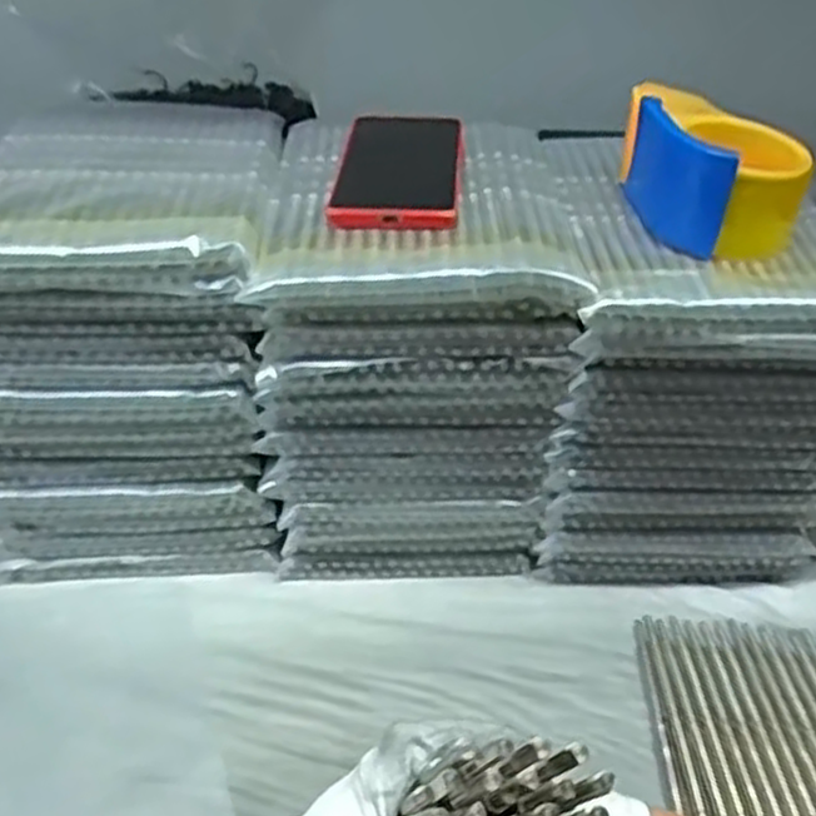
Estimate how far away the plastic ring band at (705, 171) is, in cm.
57.4
